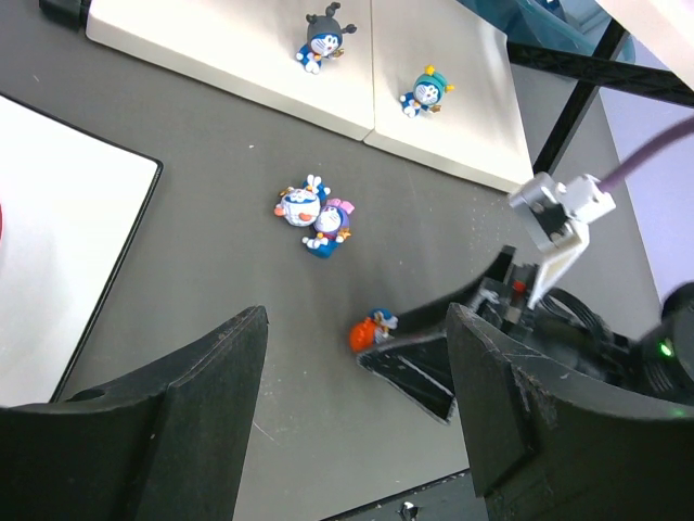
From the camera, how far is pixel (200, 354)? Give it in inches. about 3.9 inches
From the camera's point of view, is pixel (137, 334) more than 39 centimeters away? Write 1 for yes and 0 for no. 0
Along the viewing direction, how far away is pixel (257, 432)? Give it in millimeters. about 289 millimeters
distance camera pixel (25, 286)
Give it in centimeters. about 22.7 centimeters
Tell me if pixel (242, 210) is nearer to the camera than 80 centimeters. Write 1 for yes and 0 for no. 1
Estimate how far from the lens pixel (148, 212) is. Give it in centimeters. about 28.6 centimeters
